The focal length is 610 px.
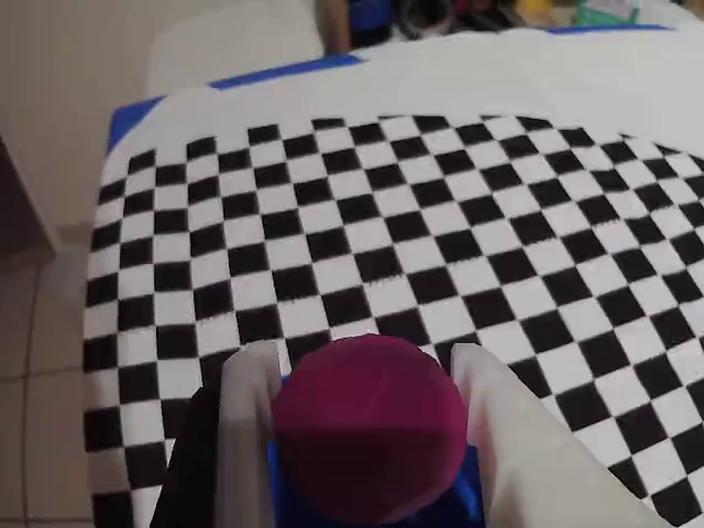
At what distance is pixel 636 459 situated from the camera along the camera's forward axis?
8.66 inches

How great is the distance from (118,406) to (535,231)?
224 millimetres

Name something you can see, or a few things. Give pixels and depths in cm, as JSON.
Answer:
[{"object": "black-and-white checkered cloth", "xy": [441, 242], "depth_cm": 30.4}]

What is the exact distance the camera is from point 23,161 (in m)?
1.13

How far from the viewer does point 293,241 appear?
0.31 metres

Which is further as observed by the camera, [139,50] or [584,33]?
[139,50]

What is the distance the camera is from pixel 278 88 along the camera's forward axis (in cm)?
40.8

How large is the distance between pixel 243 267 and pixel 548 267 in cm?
15.2

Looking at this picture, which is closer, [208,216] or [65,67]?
[208,216]

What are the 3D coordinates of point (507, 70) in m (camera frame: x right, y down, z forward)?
(0.081, -0.136, 0.412)

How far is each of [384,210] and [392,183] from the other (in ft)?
0.07

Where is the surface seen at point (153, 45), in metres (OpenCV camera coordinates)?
(-0.470, -0.416, 1.017)

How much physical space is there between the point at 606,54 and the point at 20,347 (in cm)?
143.0

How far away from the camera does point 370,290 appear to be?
0.28m

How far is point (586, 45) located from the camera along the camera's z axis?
442 mm

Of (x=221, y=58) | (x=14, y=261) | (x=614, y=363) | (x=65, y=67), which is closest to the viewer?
(x=614, y=363)

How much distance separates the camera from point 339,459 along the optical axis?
9.2cm

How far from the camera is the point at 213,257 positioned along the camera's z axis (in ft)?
0.99
